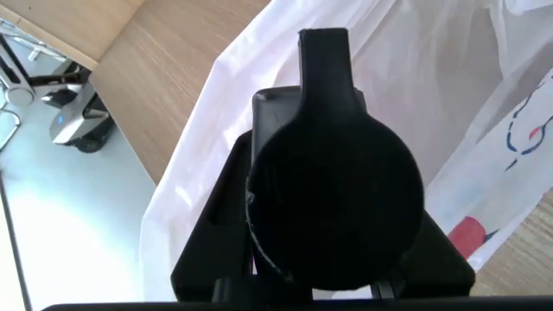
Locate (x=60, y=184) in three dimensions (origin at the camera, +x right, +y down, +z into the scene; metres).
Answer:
(-1.299, 0.183, 1.706)

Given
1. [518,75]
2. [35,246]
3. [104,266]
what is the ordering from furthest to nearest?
[35,246]
[104,266]
[518,75]

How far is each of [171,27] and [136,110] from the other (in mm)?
140

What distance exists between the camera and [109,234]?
1.385 metres

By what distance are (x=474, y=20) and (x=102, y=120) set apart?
1.730 m

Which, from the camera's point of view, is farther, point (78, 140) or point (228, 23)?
point (78, 140)

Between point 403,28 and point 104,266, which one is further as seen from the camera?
point 104,266

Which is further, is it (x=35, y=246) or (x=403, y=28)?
(x=35, y=246)

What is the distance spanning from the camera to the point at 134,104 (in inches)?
15.87

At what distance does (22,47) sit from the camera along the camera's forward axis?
7.184ft

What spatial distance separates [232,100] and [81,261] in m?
1.618

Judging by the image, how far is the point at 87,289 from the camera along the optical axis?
51.97 inches

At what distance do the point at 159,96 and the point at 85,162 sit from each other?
1.624 meters

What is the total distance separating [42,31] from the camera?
0.440 metres

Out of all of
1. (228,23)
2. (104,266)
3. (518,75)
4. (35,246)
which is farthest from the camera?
(35,246)

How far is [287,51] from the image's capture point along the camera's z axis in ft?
0.671

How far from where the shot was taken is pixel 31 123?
2.168m

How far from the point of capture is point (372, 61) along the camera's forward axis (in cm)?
21.4

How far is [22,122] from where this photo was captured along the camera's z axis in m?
2.240

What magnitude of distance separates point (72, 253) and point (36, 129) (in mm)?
1203

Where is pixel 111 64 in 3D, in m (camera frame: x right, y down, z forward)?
(-0.275, -0.151, 0.474)

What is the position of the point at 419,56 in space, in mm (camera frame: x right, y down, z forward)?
(110, -74, 215)

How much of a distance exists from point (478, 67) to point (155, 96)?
36.3 centimetres
